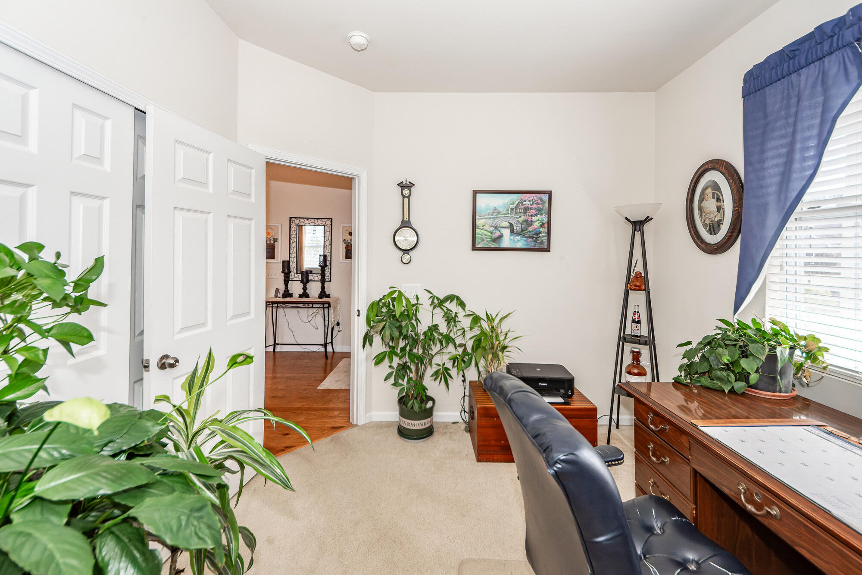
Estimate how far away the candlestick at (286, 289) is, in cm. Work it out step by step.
Edges: (287, 271), (287, 297)
Real size ≈ 36.6 cm
Size in the image = 297 − 271 = 26 px
Focal length ≈ 290 px
Distance = focal length × real size ÷ size in the image = 290 × 36.6 ÷ 26 = 408.2 cm
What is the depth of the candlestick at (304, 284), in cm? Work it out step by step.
Edges: (306, 269), (304, 298)
Real size ≈ 40.6 cm
Size in the image = √((306 − 304)² + (298 − 269)²) = 29 px
Distance = focal length × real size ÷ size in the image = 290 × 40.6 ÷ 29 = 406.0 cm
